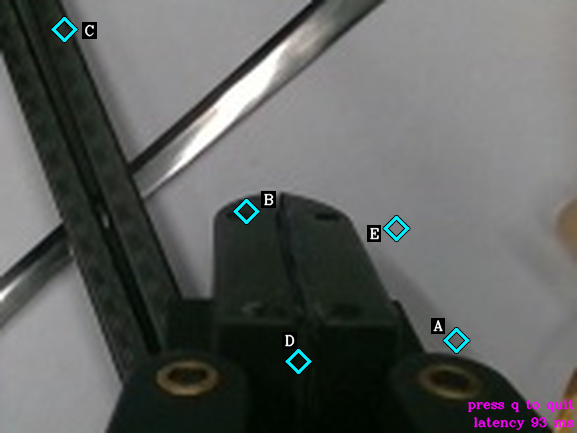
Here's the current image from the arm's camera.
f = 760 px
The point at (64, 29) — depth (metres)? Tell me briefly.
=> 0.124 metres.
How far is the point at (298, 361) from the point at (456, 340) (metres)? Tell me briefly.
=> The distance is about 0.046 metres.
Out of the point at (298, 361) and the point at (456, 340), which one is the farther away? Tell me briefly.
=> The point at (456, 340) is further away.
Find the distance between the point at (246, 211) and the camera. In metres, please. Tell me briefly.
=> It's 0.094 metres away.
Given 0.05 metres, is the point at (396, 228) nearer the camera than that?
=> no
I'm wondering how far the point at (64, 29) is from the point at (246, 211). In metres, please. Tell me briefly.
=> Straight line: 0.053 metres.
